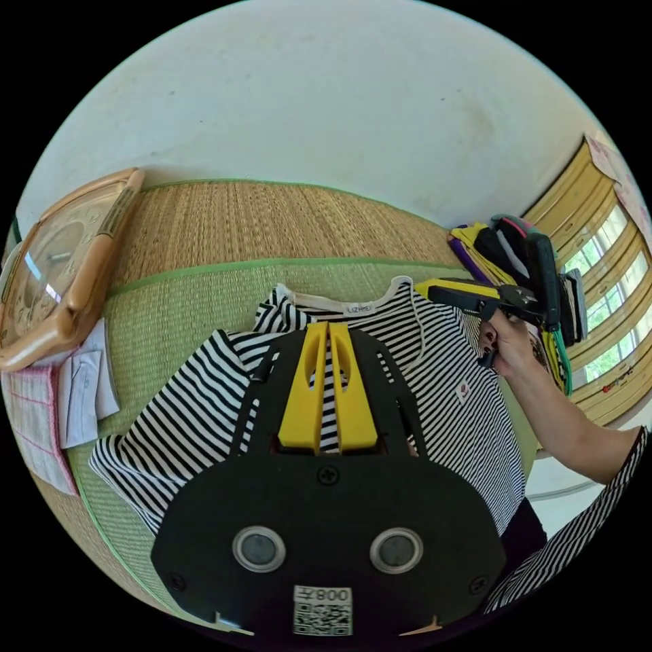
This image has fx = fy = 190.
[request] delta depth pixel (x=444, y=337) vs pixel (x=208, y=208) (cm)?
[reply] roughly 9.8 cm
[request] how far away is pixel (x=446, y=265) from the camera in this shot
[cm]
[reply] roughly 65.8 cm
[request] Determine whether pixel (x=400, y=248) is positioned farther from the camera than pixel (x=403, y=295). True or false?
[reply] true
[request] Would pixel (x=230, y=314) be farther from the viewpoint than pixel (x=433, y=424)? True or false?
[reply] false
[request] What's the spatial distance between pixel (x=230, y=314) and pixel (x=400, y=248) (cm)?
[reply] roughly 52.0 cm
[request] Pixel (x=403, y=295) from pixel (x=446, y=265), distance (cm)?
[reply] roughly 42.3 cm
